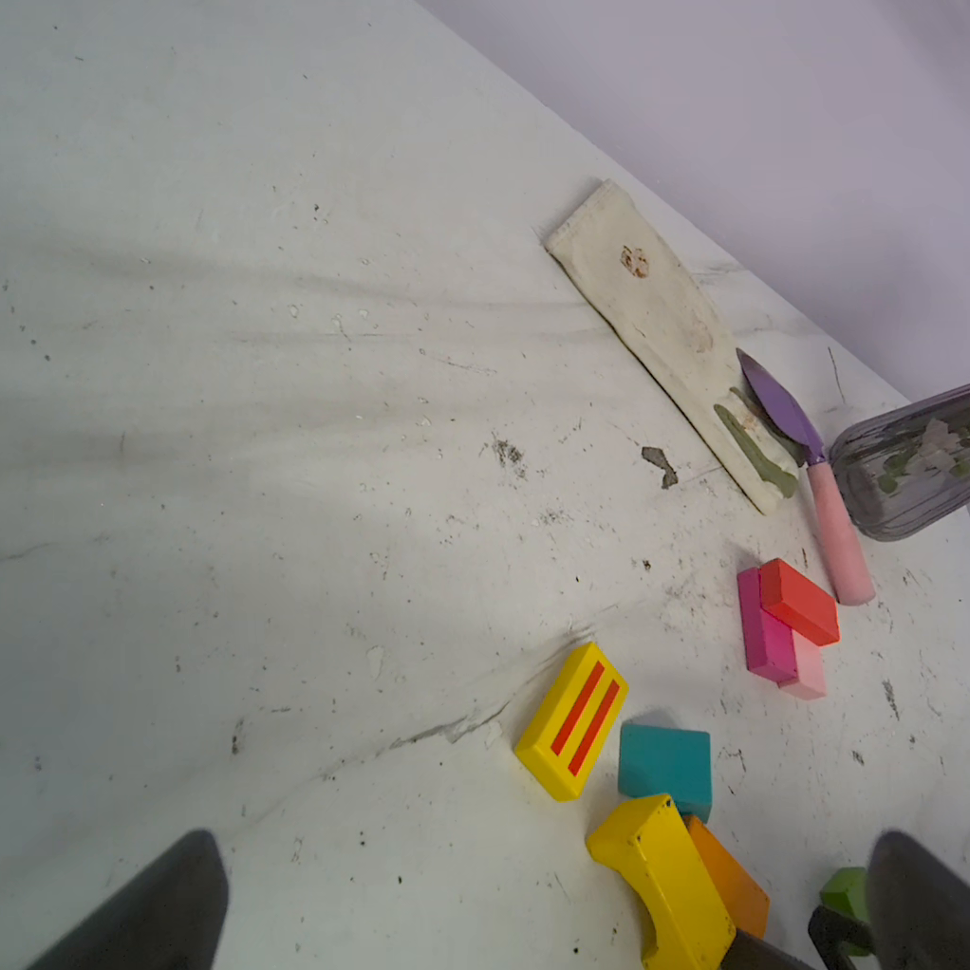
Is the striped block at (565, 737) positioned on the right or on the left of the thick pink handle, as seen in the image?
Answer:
Left
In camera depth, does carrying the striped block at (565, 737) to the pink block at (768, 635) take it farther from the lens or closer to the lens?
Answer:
Farther
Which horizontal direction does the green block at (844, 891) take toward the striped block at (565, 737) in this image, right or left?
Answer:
Left
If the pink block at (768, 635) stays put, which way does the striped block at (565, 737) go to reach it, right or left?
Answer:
Right
